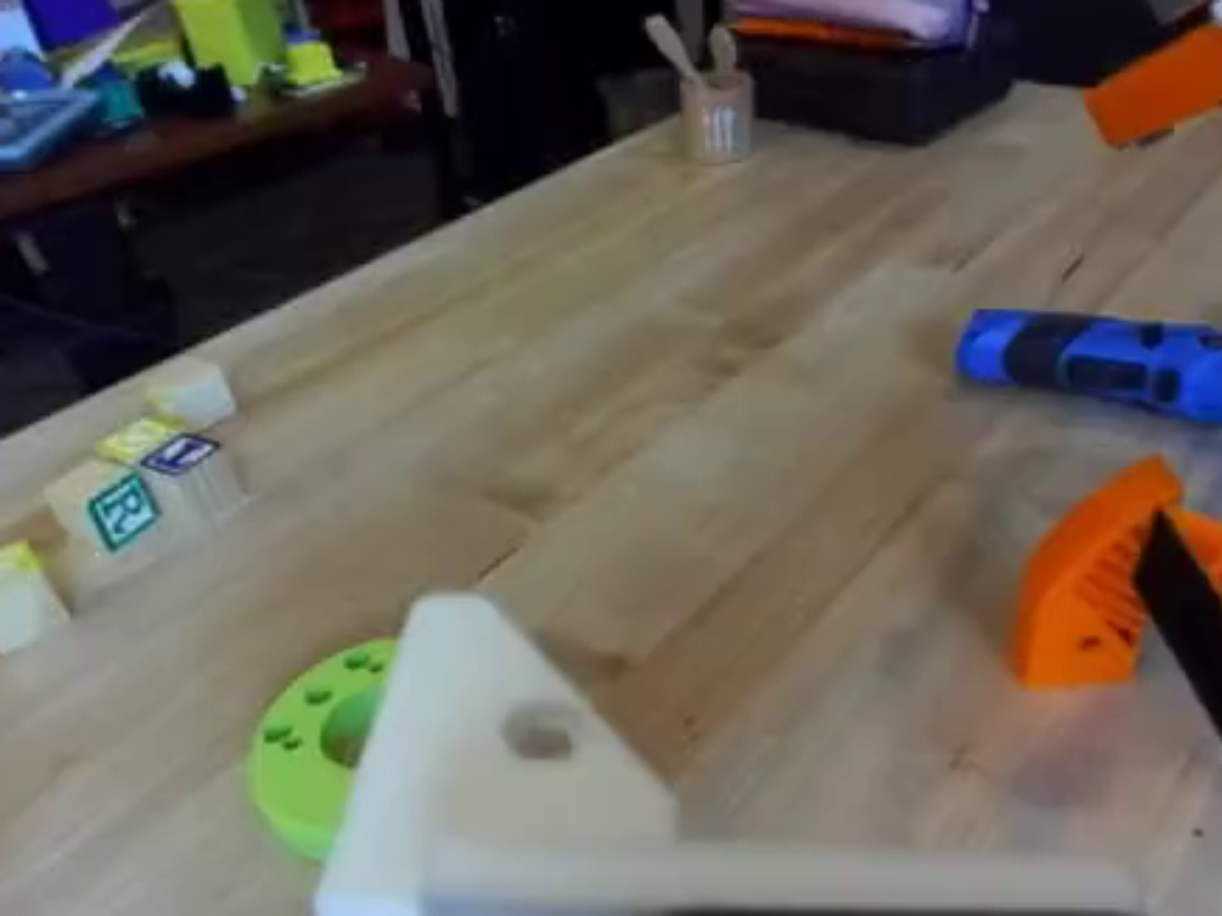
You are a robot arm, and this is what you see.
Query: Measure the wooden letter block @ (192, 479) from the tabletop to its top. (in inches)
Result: 1.2in
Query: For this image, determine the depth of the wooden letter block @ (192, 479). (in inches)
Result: 19.5in
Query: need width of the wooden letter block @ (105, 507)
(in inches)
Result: 1.6in
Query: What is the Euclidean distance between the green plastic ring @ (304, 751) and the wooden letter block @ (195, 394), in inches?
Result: 11.3in
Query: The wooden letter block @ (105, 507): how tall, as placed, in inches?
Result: 1.3in
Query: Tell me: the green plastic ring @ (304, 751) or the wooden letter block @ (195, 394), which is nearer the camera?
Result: the green plastic ring
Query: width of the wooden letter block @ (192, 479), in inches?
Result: 1.5in
